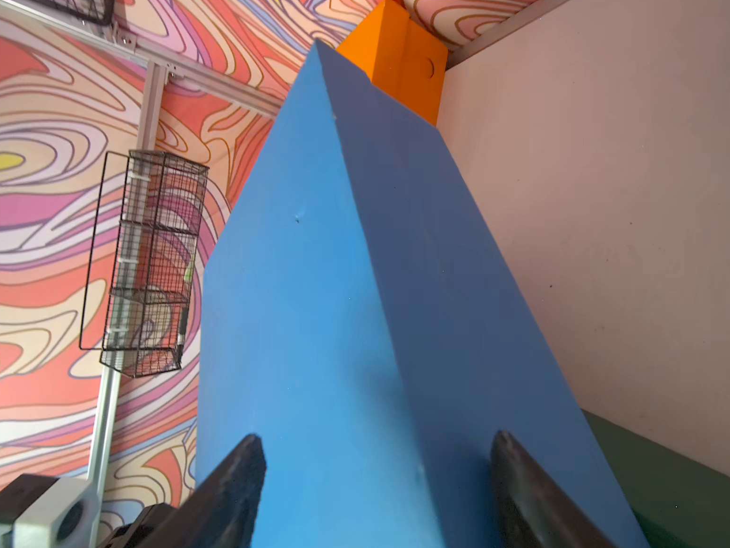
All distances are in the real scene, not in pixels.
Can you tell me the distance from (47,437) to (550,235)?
2.976 feet

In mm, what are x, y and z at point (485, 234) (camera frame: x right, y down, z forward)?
(65, -20, 168)

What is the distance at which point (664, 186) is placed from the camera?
23.1cm

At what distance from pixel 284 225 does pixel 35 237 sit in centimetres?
69.9

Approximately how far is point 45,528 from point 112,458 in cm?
63.7

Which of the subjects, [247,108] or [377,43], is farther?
[247,108]

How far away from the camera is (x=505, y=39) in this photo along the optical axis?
38.6cm

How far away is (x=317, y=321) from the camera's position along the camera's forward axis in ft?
0.395

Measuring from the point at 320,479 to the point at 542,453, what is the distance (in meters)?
0.071

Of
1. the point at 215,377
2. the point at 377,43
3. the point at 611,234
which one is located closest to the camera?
the point at 215,377

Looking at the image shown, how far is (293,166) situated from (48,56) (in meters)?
0.725

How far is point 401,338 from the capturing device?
0.297 feet

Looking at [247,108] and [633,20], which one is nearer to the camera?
[633,20]

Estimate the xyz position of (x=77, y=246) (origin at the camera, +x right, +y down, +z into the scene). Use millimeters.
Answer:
(-540, -48, 625)

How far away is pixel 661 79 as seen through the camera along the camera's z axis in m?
0.242

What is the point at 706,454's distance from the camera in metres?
0.196

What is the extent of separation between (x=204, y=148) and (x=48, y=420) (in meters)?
0.576

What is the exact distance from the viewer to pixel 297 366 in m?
0.126

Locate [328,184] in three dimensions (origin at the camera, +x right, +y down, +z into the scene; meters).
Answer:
(-0.015, -0.034, 0.132)

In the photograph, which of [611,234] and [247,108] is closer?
[611,234]

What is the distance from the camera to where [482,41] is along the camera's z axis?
1.370ft

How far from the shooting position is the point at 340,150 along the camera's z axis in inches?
5.04

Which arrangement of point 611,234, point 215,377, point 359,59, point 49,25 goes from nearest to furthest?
point 215,377 < point 611,234 < point 359,59 < point 49,25
